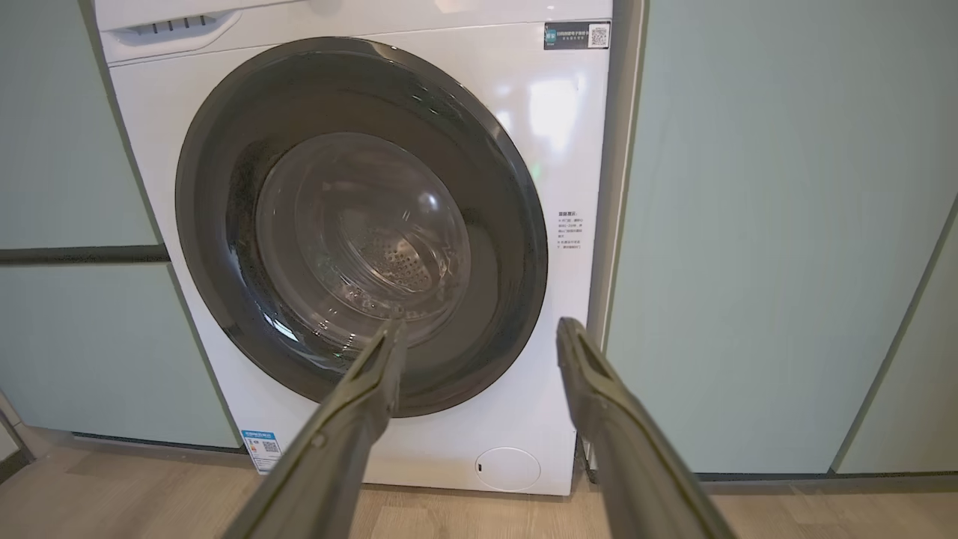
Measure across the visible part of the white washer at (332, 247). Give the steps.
Real size ≈ 60.6 cm
Endpoints: (168, 247), (592, 247)
Size in the image = 592 − 168 = 424 px
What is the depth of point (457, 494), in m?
0.69
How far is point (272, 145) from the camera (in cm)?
45.2
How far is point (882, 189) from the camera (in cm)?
44.7
